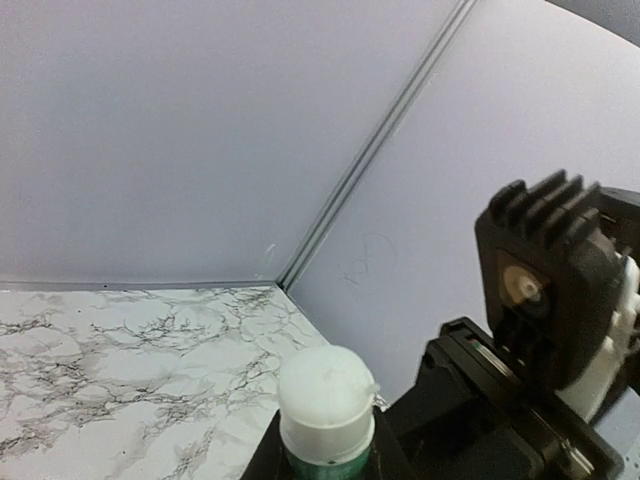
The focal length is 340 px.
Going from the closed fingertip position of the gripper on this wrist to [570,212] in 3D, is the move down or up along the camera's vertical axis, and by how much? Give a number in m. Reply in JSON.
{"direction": "up", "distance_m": 0.060}

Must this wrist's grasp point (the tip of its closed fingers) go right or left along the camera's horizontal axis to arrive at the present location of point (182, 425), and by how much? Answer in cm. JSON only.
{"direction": "left", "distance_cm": 18.1}

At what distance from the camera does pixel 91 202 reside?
39.9 centimetres

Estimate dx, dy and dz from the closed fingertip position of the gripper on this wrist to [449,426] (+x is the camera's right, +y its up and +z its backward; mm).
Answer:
(44, -12, -13)

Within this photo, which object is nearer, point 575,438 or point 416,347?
point 575,438

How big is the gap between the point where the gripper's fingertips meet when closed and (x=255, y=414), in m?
0.41

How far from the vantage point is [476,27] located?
62.2 centimetres

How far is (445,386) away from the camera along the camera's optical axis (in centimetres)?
11.4

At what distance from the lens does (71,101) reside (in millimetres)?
303

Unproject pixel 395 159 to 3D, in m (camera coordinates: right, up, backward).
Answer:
(0.155, 0.196, -0.732)

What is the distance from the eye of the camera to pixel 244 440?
1.280ft

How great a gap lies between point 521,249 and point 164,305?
0.56m

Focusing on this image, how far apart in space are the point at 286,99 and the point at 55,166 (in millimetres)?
378

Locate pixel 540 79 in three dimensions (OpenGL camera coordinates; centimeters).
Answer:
(44.4, 34.7, -54.5)

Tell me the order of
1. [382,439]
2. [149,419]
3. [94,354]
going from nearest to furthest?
[382,439] → [149,419] → [94,354]

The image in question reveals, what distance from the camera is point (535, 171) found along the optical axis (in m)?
0.56

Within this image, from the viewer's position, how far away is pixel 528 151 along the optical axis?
56.5 centimetres

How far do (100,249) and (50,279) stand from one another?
0.10 meters

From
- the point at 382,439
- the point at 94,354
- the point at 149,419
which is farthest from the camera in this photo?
the point at 94,354

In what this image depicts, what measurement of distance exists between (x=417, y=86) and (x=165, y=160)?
1.848 ft

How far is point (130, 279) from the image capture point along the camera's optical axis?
0.52 m

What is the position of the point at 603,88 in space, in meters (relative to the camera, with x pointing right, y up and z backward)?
(0.554, 0.316, -0.466)

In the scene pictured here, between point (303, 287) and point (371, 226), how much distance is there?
0.783 ft

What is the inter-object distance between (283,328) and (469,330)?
22.09 inches

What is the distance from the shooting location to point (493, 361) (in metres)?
0.12

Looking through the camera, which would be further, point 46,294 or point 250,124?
point 250,124

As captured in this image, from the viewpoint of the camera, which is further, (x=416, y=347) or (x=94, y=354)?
(x=416, y=347)
